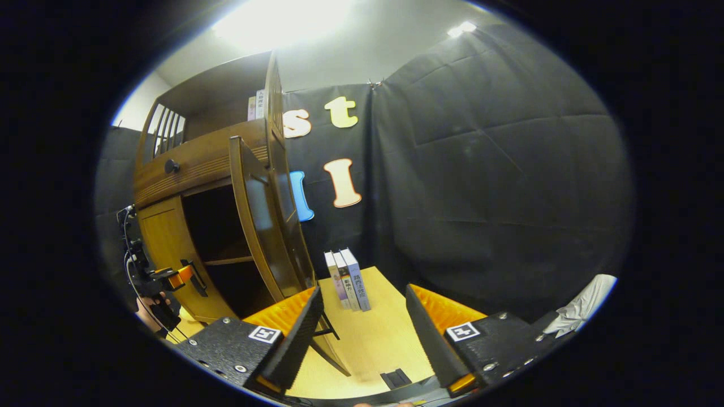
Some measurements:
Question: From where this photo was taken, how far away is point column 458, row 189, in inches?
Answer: 24.4 in

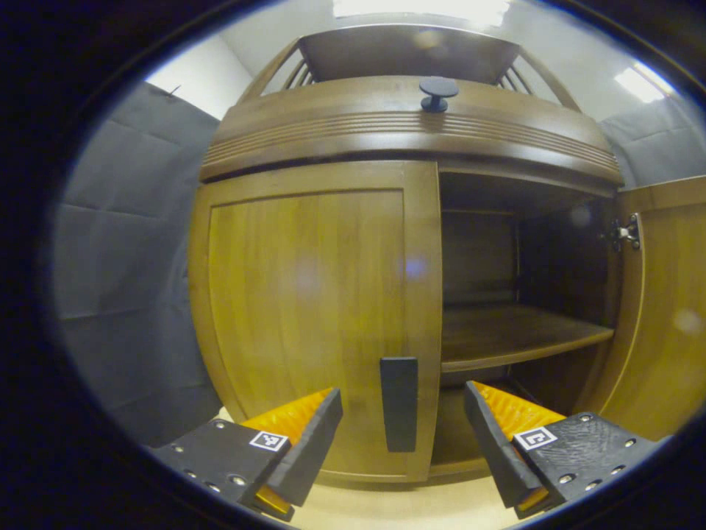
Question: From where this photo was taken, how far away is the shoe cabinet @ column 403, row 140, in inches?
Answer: 7.2 in

